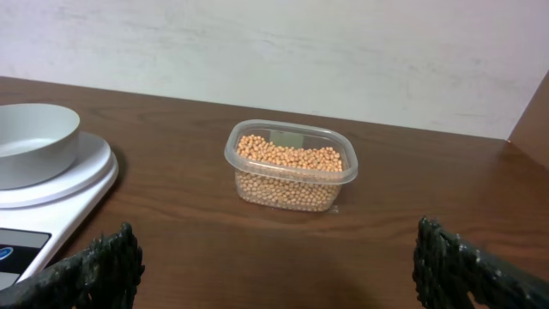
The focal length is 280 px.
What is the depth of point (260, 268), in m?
0.275
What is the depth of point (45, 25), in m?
0.531
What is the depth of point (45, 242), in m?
0.249
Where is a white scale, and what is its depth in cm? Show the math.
Location: (45, 209)
Edges: (20, 188), (73, 232)
Span in pixels = sqrt((73 - 20)^2 + (232 - 188)^2) = 69 px
Physical span: about 6.7 cm
Depth = focal length * physical span / span in pixels = 280 * 6.7 / 69 = 27.2 cm
